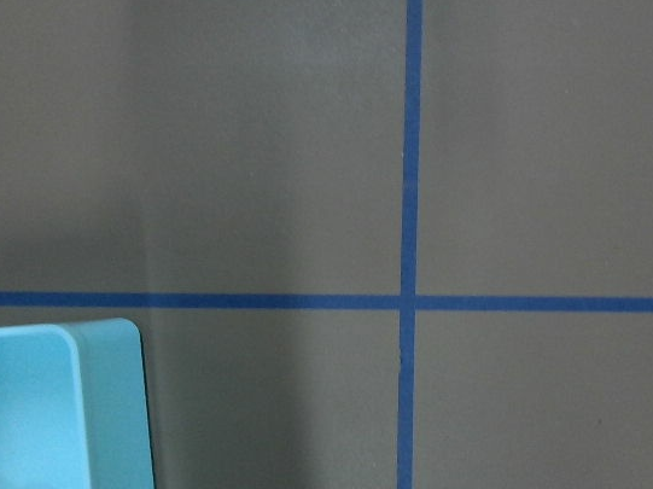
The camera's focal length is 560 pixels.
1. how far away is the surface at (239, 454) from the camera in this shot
370 millimeters
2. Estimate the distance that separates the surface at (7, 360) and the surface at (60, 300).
54 millimeters
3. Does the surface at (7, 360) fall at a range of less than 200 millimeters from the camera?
No
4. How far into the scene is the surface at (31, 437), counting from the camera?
372 millimeters
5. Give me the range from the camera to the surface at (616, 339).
357 millimeters
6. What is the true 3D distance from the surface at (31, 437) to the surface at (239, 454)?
140 millimeters
